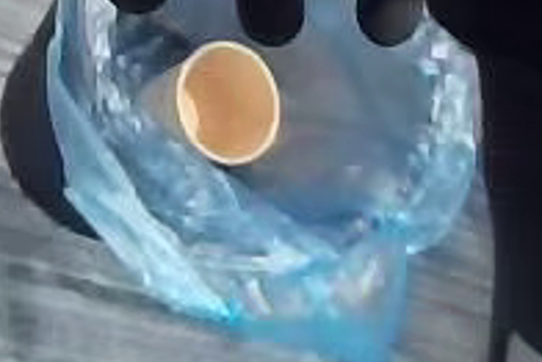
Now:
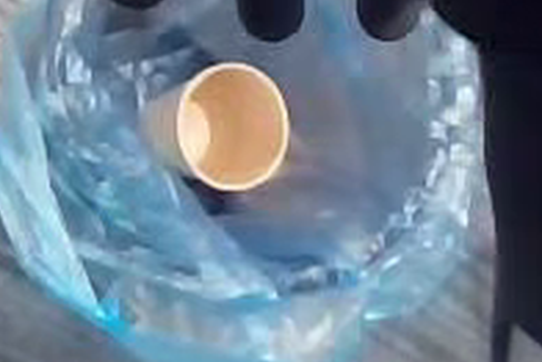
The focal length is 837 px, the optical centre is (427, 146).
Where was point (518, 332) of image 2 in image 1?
on the gripper
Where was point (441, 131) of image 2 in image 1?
[434, 71]
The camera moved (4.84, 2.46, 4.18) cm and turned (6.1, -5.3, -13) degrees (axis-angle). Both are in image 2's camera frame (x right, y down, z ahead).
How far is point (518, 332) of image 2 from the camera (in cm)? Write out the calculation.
Same point in image 1: it moves with the camera, so can't triangulate
Estimated depth: about 8.2 cm
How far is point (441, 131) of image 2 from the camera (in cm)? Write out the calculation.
Same point in image 1: (434, 71)
Lens distortion: small
With the camera's turn undone = (434, 71) rotated by (-6.1, 5.3, 13) degrees = (518, 172)
Disparity in x = 518 - 441 = 77 px
Pixels from centre = 518 - 427 = 91 px
Depth = (focal length * move right - pixels from centre * move ahead) / disparity = (837 * 4.84 - 91 * 4.18) / 77 = (4051.08 - 380.38) / 77 = 3670.7 / 77 = 47.7 cm
